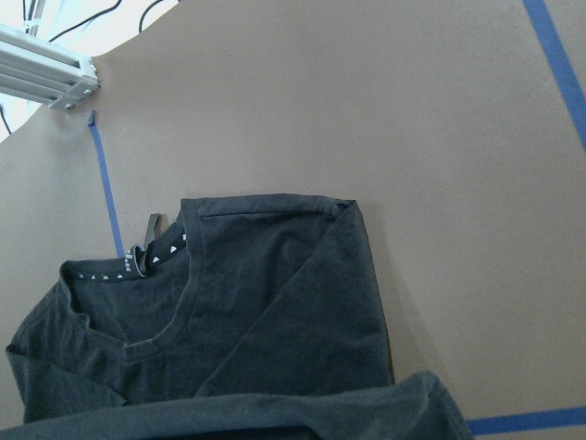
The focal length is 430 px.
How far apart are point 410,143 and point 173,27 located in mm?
257

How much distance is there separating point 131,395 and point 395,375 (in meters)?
0.262

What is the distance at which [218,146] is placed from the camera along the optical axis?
0.372 m

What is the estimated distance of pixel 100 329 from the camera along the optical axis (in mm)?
438

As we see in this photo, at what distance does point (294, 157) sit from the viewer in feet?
1.097

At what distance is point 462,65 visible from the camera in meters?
0.277

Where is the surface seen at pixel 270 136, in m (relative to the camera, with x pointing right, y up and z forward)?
(-0.018, 0.067, 0.346)

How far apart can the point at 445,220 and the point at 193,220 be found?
0.212 m

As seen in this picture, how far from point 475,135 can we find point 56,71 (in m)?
0.376

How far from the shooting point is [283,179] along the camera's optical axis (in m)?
0.339

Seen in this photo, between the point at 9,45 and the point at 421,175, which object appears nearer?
the point at 421,175

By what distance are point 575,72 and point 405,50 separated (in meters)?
0.104

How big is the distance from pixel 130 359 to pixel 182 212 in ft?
0.506

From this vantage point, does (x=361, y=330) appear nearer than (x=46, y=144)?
Yes

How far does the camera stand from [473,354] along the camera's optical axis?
268 mm

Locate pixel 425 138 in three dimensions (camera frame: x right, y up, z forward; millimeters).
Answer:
(89, 55, 287)

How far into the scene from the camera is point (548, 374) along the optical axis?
24.8cm

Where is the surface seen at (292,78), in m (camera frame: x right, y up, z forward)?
(-0.001, 0.112, 0.338)

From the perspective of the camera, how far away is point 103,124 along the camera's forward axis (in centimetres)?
44.6

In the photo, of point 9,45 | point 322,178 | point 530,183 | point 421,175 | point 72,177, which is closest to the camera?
point 530,183

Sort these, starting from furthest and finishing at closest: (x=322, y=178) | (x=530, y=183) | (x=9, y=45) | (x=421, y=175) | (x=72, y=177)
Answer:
(x=72, y=177)
(x=9, y=45)
(x=322, y=178)
(x=421, y=175)
(x=530, y=183)

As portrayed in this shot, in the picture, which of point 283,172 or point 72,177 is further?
point 72,177

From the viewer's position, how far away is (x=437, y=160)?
0.283 metres
